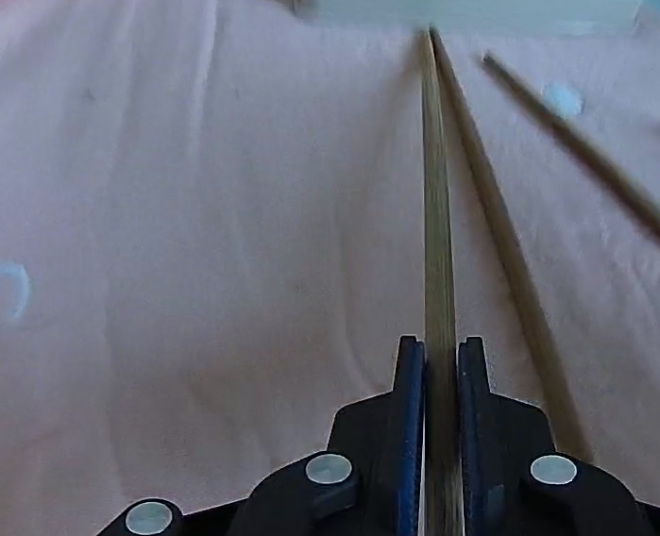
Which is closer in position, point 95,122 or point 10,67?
point 95,122

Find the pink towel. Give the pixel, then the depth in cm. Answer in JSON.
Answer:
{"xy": [59, 184], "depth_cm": 19.9}

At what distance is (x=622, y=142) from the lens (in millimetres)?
218

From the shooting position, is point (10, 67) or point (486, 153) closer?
point (486, 153)

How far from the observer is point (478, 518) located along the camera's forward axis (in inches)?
2.94

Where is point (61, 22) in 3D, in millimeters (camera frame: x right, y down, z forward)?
(-145, -120, 261)

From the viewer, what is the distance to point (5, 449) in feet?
0.469

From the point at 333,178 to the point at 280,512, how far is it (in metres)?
0.141

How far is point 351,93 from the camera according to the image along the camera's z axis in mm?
229

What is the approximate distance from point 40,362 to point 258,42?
168 millimetres

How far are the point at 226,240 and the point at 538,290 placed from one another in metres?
0.101

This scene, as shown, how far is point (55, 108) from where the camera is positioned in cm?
22.3

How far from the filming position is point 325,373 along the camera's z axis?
16.0cm

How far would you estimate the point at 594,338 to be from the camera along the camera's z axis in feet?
0.542

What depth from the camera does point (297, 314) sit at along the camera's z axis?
0.561 ft

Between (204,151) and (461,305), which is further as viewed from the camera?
(204,151)

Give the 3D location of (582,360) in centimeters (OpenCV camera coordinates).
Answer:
(7.4, 2.9, 16.1)

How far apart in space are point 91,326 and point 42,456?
0.043 m

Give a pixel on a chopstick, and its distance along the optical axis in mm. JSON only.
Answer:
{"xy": [437, 184], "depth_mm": 190}
